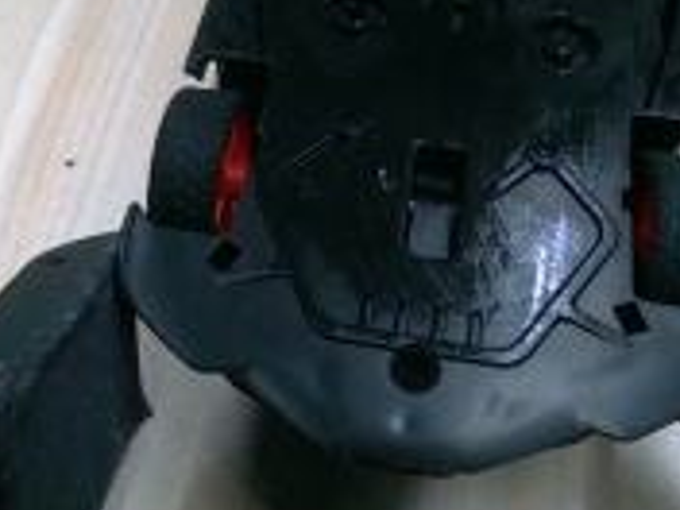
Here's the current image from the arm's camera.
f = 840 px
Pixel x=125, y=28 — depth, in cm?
15.9 cm

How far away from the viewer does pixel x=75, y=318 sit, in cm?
7.4 cm

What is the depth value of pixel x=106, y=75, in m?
0.153 m

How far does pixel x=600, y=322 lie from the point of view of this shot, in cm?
7.8 cm

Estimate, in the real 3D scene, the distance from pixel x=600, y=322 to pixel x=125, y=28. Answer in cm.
11.5 cm

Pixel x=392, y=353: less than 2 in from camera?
no

